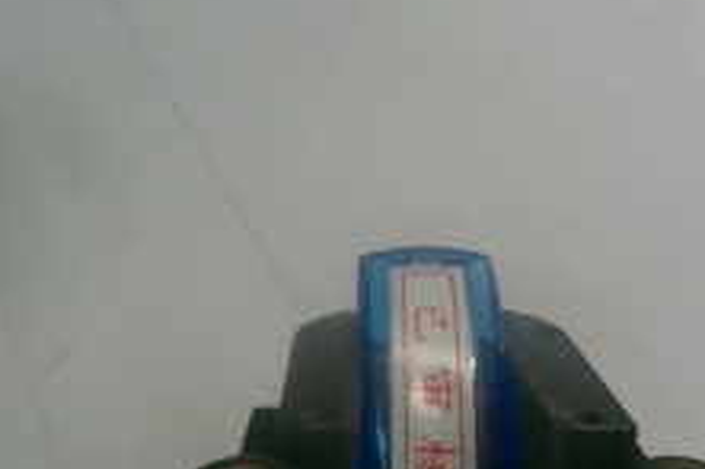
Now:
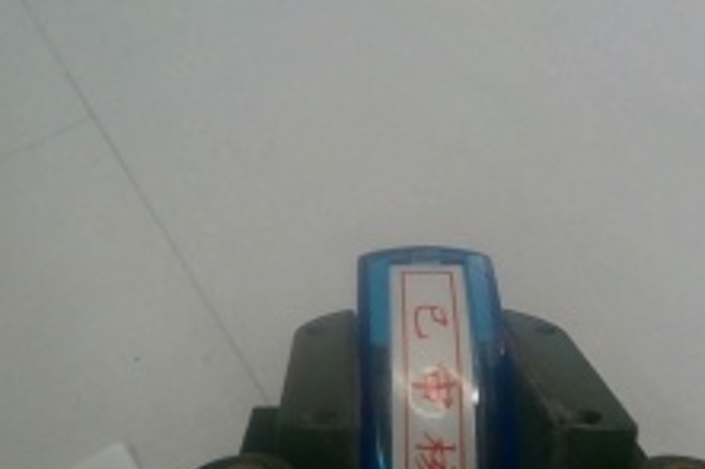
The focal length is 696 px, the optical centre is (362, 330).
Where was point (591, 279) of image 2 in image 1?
[630, 342]
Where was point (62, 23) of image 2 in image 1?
[205, 124]
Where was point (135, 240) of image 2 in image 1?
[264, 294]
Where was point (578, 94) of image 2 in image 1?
[619, 198]
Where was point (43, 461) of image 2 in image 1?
[191, 459]
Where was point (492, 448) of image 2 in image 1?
on the gripper
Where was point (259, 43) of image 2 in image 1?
[362, 147]
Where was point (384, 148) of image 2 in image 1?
[462, 233]
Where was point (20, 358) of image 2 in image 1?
[173, 380]
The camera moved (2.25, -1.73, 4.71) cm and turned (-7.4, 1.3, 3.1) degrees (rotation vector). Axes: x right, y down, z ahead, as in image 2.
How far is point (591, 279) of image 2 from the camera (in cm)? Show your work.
Same point in image 1: (630, 342)
Lens distortion: small
Without the rotation = (630, 342) rotated by (7.4, -1.3, -3.1) degrees = (612, 238)
Shift in y = 238 − 279 = -41 px
Pixels from centre = 238 − 330 = -92 px
Depth = (focal length × move down − pixels from centre × move ahead) ÷ shift = (696 × (-1.73) − (-92) × 4.71) ÷ (-41) = (-1204.08 − (-433.32)) ÷ (-41) = -770.76 ÷ (-41) = 18.8 cm
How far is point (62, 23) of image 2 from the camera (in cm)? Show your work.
Same point in image 1: (205, 124)
Lens distortion: small
Without the rotation = (205, 124) rotated by (7.4, -1.3, -3.1) degrees = (166, 30)
Shift in x = 166 − 62 = 104 px
Pixels from centre = 166 − 362 = -196 px
Depth = (focal length × move right − pixels from centre × move ahead) ÷ shift = (696 × 2.25 − (-196) × 4.71) ÷ 104 = (1566 − (-923.16)) ÷ 104 = 2489.16 ÷ 104 = 23.9 cm
